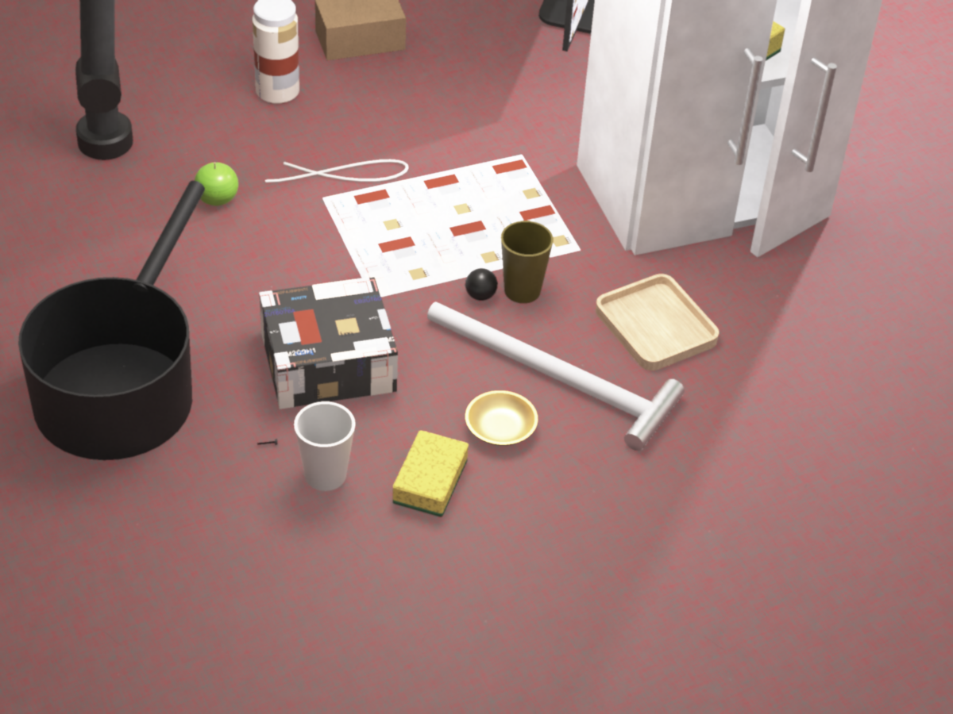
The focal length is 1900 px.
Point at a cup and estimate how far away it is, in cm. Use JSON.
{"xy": [325, 443], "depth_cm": 226.2}
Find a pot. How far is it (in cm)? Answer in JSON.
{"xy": [112, 358], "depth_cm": 237.8}
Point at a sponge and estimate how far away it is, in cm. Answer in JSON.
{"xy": [430, 474], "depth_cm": 223.3}
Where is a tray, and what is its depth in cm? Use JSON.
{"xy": [657, 322], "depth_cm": 246.9}
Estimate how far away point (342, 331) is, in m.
2.333
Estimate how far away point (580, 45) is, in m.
2.883
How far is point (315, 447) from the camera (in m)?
2.180
